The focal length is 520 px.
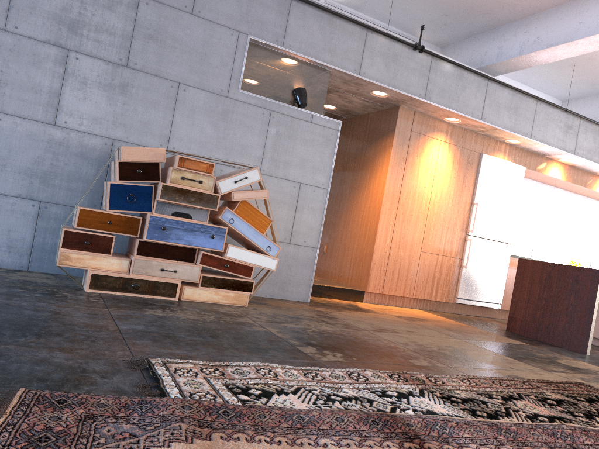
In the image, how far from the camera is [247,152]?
18.2 ft

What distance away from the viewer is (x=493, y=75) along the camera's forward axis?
24.1 ft

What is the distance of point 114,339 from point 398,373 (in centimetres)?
162

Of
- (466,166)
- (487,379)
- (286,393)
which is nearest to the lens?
(286,393)

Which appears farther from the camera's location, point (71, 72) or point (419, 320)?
point (419, 320)

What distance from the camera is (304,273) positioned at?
597 cm

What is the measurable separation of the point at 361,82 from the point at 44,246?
3.93m

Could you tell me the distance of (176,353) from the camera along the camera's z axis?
2778 mm

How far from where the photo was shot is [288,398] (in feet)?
7.41

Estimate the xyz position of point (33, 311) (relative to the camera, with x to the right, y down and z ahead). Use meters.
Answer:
(-1.76, 0.46, 3.15)

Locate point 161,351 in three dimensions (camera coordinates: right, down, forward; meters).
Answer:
(-0.86, 0.62, 2.77)

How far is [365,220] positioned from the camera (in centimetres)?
728

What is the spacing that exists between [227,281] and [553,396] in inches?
112

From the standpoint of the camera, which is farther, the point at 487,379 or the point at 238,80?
the point at 238,80

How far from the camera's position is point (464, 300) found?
7.77m

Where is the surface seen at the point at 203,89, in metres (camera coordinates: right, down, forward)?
(-1.20, -1.49, 5.27)

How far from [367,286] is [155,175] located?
3.47 meters

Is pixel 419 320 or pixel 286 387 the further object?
pixel 419 320

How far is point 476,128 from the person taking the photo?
24.5ft

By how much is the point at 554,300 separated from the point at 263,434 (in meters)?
5.30

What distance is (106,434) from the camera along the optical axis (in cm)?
160

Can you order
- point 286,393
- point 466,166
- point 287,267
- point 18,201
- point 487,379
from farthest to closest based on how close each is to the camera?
1. point 466,166
2. point 287,267
3. point 18,201
4. point 487,379
5. point 286,393

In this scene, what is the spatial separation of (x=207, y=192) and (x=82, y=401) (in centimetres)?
295
